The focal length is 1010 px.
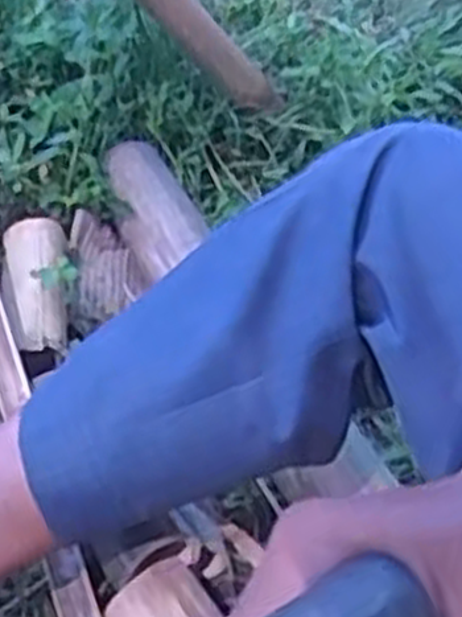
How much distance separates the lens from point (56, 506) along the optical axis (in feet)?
1.863

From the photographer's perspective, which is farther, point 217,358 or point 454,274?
point 217,358

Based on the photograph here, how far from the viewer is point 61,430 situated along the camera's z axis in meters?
0.571

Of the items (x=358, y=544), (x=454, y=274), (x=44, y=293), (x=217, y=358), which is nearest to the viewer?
(x=358, y=544)

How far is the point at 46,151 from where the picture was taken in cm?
89.2

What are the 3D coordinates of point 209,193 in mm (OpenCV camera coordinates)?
(-21, -111, 979)

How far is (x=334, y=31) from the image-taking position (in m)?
1.147

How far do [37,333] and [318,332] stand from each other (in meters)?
0.318

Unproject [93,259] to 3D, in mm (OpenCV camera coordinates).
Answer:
(-128, -45, 931)

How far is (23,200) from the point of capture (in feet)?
2.956

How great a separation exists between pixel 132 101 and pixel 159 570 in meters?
0.486

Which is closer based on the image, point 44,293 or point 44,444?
point 44,444

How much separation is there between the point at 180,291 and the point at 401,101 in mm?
562

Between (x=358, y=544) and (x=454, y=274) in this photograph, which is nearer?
(x=358, y=544)

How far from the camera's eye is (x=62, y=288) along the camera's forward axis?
81.5cm

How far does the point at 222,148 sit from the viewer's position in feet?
3.260

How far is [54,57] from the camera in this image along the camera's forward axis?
0.974 metres

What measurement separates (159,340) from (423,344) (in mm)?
151

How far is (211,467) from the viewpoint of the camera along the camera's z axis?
564mm

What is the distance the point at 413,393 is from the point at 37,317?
37.4 centimetres

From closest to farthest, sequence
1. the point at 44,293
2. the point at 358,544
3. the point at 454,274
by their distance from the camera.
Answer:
1. the point at 358,544
2. the point at 454,274
3. the point at 44,293

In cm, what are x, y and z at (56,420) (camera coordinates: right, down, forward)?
(-9.9, 6.3, 57.6)

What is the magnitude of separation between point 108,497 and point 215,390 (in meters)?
0.084
